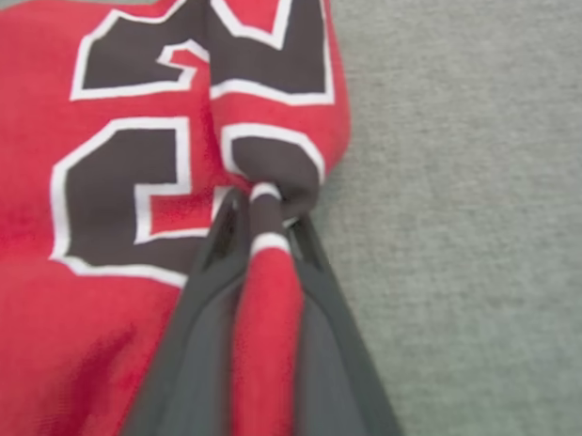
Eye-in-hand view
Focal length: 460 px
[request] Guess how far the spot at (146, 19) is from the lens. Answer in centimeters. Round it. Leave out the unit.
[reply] 13
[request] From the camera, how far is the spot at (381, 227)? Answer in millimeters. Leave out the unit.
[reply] 113
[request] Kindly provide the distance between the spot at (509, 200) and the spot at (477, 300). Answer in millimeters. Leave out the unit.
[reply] 28
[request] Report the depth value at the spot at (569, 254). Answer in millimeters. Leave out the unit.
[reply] 108
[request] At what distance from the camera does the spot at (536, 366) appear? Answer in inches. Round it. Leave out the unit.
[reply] 4
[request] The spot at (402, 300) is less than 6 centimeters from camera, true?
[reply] no
